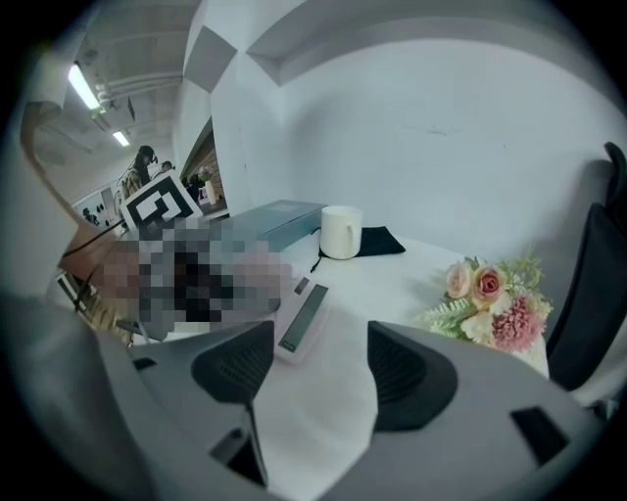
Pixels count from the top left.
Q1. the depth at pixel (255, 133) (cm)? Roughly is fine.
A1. 48 centimetres

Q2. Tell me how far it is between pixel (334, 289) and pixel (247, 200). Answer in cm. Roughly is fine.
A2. 56 centimetres

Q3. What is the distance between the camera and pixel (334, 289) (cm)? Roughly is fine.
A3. 24 centimetres

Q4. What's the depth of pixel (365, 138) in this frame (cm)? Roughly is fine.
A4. 37 centimetres

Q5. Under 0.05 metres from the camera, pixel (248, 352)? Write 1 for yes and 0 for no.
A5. 0

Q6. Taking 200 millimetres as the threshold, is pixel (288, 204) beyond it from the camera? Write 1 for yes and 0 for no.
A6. 1

